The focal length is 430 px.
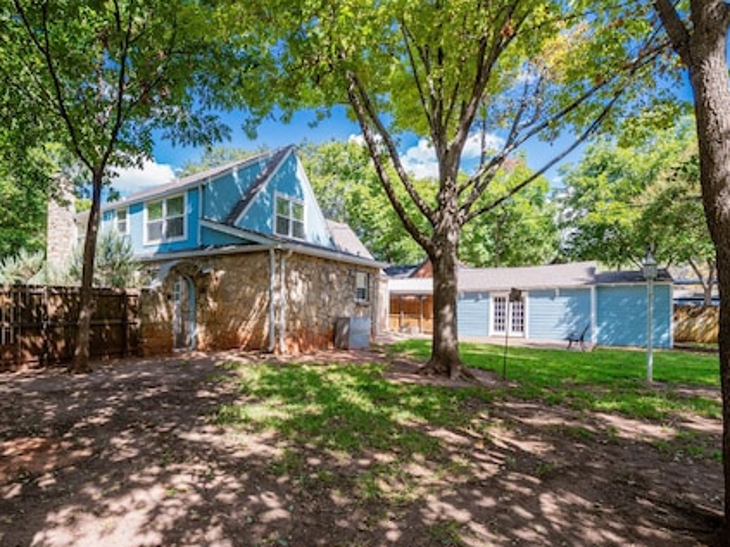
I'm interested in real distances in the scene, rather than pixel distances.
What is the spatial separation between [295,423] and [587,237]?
74.9 feet

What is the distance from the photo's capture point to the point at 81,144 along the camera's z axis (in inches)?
342

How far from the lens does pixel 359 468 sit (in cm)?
403

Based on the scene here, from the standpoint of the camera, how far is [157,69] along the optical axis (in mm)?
8804

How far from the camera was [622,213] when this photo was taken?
20.3 metres

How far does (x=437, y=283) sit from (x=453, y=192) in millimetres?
1880

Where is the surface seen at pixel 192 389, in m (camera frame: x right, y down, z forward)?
(-3.06, 2.04, 6.99)

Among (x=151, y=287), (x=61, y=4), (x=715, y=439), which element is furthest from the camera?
(x=151, y=287)

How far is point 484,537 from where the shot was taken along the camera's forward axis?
303 centimetres

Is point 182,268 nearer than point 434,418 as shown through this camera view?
No

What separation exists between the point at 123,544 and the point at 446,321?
7.33m

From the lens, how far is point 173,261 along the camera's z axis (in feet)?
43.1

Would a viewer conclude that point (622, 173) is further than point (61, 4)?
Yes

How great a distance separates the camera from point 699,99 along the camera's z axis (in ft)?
11.5

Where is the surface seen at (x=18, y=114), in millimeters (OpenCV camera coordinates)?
(-7500, -3412, 8442)

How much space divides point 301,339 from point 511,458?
855 centimetres

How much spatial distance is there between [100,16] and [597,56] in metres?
9.31

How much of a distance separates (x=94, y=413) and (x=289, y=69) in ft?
23.6

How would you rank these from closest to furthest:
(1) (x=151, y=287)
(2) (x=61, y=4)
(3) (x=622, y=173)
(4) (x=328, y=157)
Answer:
(2) (x=61, y=4) < (1) (x=151, y=287) < (3) (x=622, y=173) < (4) (x=328, y=157)

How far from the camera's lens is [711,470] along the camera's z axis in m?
4.61

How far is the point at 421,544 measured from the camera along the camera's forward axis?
9.38ft

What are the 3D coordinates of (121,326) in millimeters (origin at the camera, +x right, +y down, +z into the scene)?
(-6580, 1450, 10530)
